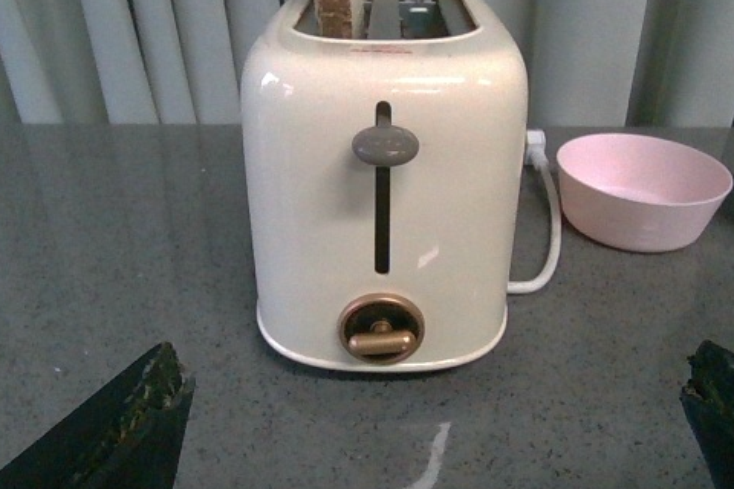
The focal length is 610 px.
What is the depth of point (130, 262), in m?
0.404
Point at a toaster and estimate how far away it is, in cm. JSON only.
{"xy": [383, 138], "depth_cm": 22.0}
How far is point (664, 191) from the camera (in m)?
0.467
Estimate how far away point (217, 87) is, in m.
0.606
